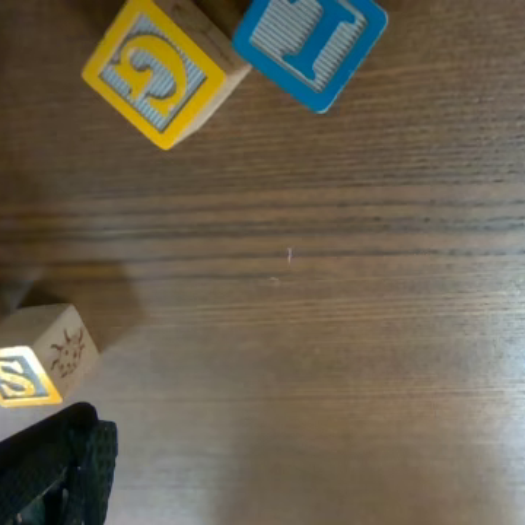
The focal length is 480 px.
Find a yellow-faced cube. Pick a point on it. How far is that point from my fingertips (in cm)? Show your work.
Where the fingertips would meet: at (331, 434), depth ≈ 9.5 cm
Yellow-faced cube: at (34, 358), depth ≈ 18.5 cm
Ahead = object depth − fingertip depth = 18.5 − 9.5 = 9.0 cm
Right of the fingertips ≈ -11.7 cm
Down from the fingertips ≈ 0.3 cm
Straight-line distance = √(ahead² + right² + down²) = √(9.0² + (-11.7)² + 0.3²) = 14.8 cm
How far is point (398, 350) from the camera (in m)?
0.207
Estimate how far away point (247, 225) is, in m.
0.185
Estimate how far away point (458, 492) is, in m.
0.248
